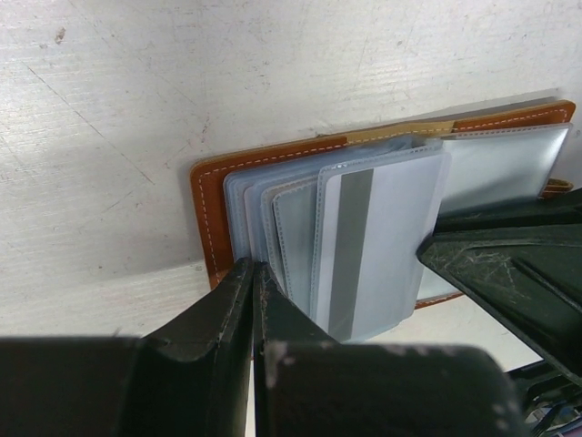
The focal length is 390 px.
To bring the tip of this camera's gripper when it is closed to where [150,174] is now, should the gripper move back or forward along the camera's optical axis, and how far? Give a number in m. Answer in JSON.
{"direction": "back", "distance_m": 0.021}

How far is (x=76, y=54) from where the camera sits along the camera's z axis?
0.102m

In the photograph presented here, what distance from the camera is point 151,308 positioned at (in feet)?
0.522

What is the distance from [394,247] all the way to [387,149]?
1.66 inches

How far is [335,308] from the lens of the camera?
0.176m

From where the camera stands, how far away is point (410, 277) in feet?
0.598

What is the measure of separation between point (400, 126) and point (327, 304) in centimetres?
8.0

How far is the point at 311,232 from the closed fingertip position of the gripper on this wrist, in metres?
0.026

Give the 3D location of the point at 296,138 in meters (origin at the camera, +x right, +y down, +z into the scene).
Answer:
(0.002, -0.028, 0.140)

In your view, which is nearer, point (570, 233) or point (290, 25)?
point (290, 25)

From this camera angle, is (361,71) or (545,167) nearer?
(361,71)

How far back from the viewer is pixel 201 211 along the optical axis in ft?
0.461

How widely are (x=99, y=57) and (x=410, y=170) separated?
0.112 meters

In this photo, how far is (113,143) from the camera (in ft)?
0.387

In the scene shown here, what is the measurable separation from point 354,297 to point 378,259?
0.84 inches

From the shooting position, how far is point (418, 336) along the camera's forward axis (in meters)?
0.245

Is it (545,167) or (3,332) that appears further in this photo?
(545,167)

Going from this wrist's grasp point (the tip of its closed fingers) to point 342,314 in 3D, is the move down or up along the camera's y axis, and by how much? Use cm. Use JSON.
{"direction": "down", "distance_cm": 2.5}

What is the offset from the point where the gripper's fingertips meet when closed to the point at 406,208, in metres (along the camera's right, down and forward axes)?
(0.061, -0.023, 0.012)

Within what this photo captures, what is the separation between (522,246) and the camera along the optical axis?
0.156 metres

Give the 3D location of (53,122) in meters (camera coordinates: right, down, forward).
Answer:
(-0.069, -0.028, 0.109)

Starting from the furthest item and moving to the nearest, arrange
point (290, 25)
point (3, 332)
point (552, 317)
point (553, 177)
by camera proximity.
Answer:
point (553, 177) > point (552, 317) > point (3, 332) > point (290, 25)

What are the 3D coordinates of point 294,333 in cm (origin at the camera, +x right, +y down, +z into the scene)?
(0.1, 2.3, 7.9)

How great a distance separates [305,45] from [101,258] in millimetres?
101

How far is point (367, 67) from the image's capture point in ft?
0.442

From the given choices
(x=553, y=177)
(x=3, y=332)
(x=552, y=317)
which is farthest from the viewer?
(x=553, y=177)

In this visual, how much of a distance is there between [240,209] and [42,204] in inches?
2.52
